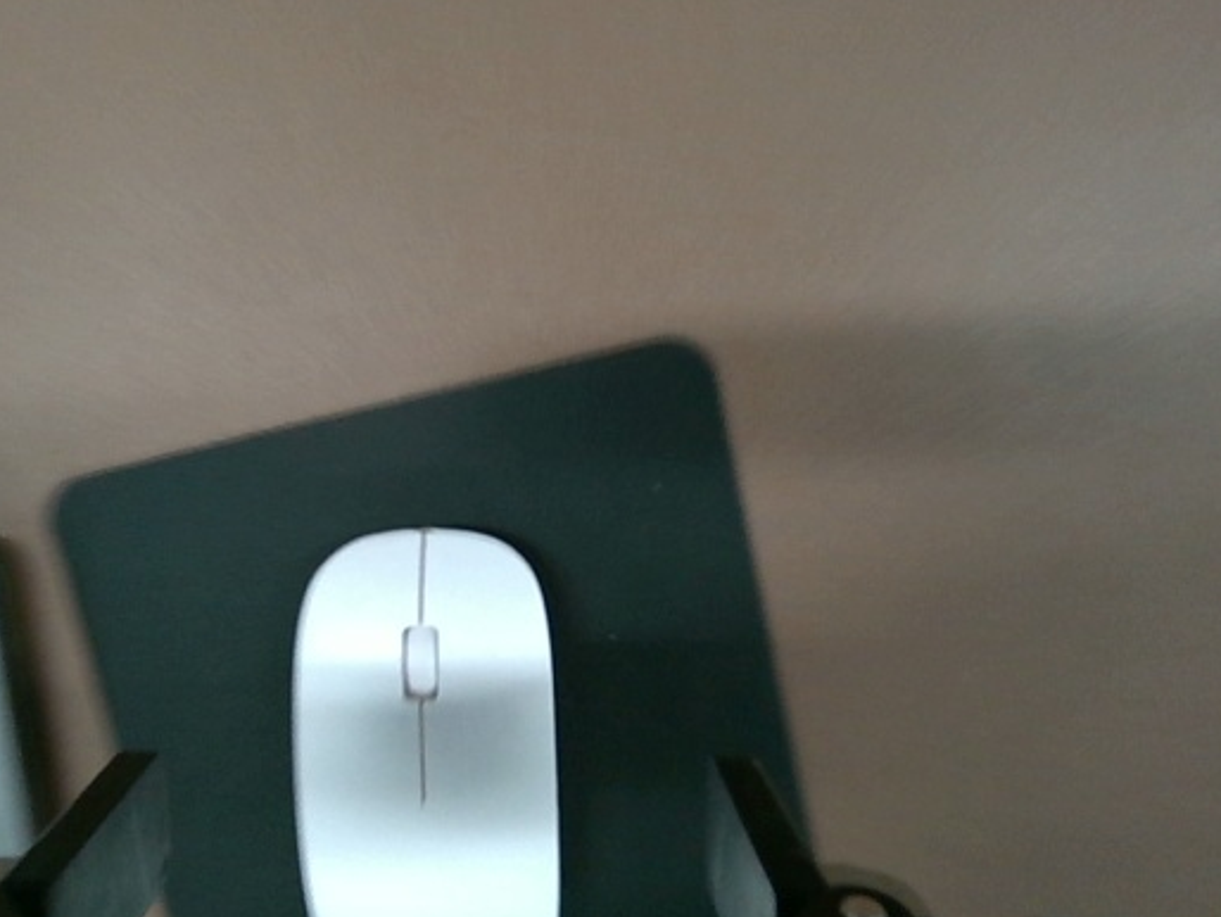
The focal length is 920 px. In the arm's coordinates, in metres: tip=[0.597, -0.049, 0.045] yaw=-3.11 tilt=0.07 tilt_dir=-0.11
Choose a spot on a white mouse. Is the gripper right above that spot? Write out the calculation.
White mouse: at (424, 756)
Going straight down, the gripper lands at: (458, 733)
Gap right in the image ≈ -0.007 m
Gap up in the image ≈ -0.006 m
Image right, in the arm's axes = (cos(yaw), sin(yaw)) = (cos(-3.11), sin(-3.11)) = (-1.000, -0.032)
Image up, in the arm's axes = (-sin(yaw), cos(yaw)) = (0.032, -1.000)
Move = gap right * image right + gap up * image up = -0.007 * (-1.000, -0.032) + (-0.006) * (0.032, -1.000) = (0.007, 0.006) m
Goal = tip + move = (0.597, -0.049) + (0.007, 0.006) = (0.604, -0.043) m
Length of the move = sqrt(0.007^2 + 0.006^2) = 0.009 m
Lined up (within 0.02 m)? 0.009 < 0.02, so yes
